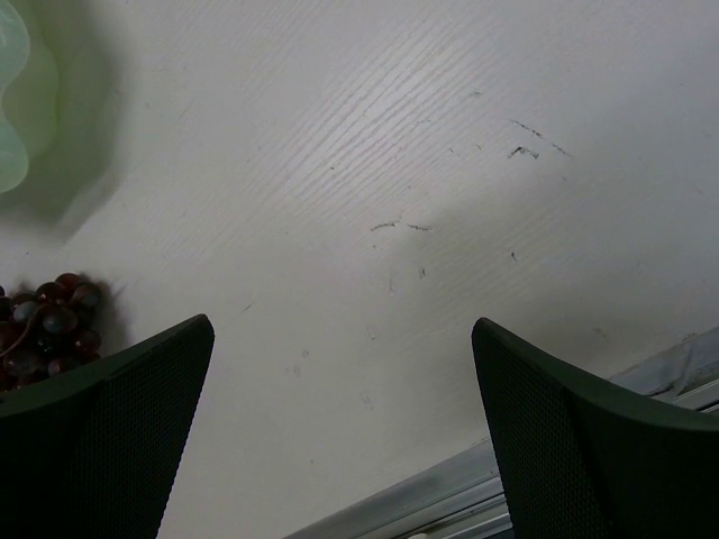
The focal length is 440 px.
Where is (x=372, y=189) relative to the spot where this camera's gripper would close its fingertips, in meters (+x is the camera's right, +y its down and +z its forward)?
(0.014, -0.067, 0.107)

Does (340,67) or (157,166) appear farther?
(157,166)

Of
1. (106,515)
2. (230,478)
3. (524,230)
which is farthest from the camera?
(230,478)

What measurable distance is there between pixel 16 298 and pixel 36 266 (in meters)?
0.06

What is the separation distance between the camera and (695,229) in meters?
0.20

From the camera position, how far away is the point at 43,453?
0.07m

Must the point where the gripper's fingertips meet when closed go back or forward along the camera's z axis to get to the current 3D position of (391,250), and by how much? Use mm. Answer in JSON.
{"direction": "forward", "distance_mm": 110}

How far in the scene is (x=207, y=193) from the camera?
29.7 cm

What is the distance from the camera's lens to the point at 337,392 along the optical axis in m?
0.29

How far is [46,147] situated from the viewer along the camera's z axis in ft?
1.06

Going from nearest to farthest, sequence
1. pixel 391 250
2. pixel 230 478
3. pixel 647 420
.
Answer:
pixel 647 420 → pixel 391 250 → pixel 230 478

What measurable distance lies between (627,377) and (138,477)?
237 millimetres

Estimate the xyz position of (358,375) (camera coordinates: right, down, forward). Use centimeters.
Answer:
(-0.1, 6.4, 28.2)

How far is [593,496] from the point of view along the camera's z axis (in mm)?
73

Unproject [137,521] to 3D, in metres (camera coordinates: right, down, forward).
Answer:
(-0.052, 0.057, 0.101)

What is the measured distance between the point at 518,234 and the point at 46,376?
1.091 feet

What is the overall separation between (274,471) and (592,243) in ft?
0.85

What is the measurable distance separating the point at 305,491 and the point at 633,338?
0.773ft

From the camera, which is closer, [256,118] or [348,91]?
[348,91]

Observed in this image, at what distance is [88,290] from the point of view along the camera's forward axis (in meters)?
0.33

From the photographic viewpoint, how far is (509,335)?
0.414 ft

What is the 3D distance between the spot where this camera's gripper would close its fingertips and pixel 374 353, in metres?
0.13

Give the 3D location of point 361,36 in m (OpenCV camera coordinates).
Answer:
(0.001, -0.133, 0.242)

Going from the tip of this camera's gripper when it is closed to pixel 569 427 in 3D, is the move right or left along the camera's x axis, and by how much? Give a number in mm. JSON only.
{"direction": "right", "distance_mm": 46}

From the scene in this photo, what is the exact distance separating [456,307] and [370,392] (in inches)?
3.17

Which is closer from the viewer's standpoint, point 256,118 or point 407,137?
point 407,137

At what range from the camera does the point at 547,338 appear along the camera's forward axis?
0.779 feet
